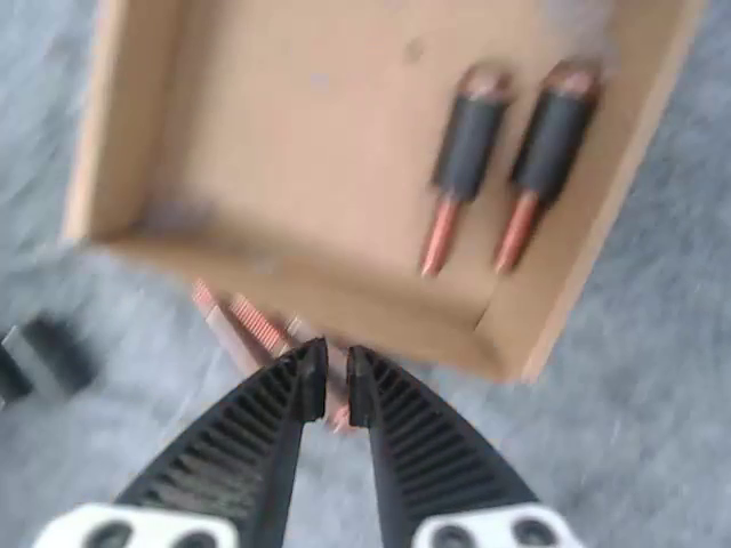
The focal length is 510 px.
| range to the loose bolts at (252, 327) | 20.8 cm |
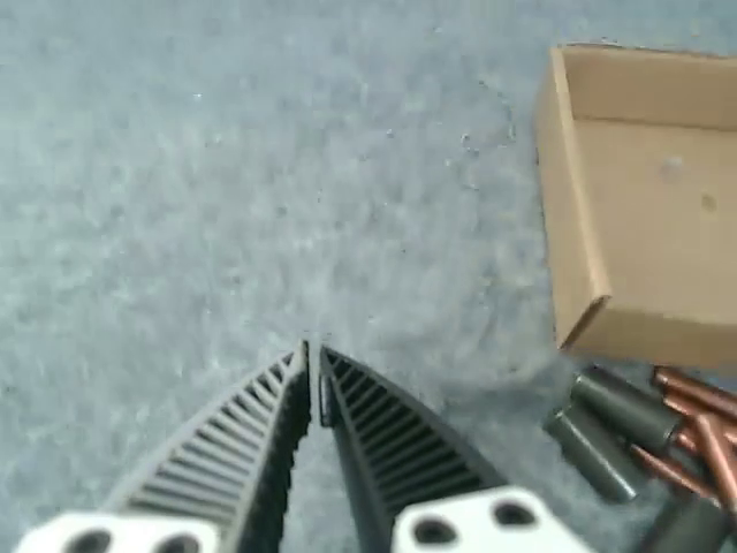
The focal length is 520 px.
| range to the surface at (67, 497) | 18.3 cm |
